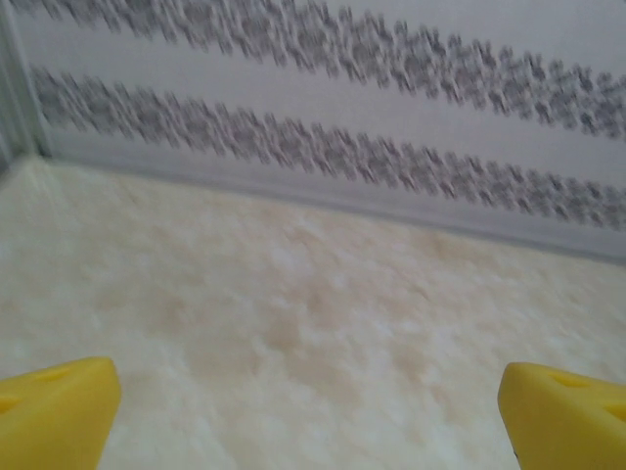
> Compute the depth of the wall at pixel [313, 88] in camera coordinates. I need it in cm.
approx. 43.7 centimetres
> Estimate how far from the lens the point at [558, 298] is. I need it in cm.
approx. 50.3 centimetres
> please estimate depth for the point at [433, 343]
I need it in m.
approx. 0.414 metres
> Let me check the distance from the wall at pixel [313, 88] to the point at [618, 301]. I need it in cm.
approx. 50.2 centimetres
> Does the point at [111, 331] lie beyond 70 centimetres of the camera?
no
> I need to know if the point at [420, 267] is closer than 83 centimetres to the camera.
yes
